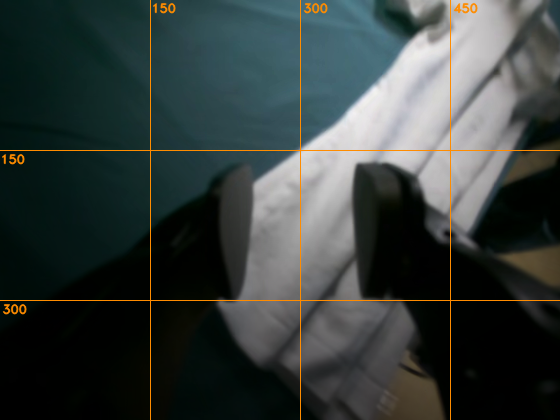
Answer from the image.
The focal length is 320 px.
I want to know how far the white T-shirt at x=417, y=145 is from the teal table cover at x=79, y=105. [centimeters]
Approximately 29.9 cm.

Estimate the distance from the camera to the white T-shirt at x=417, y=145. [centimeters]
The depth is 32.1 cm.

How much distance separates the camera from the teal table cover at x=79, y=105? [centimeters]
Approximately 24.5 cm.

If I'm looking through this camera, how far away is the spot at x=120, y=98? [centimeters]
25.6 cm from the camera.

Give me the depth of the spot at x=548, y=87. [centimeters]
Its depth is about 43.4 cm.

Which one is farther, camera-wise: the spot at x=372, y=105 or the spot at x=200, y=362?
Probably the spot at x=372, y=105.

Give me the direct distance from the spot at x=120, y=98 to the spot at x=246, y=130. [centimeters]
9.8 cm

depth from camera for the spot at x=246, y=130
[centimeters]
That's 28.7 cm.

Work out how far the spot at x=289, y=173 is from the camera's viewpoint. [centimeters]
Close to 27.4 cm.

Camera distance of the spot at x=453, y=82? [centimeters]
The depth is 36.6 cm.

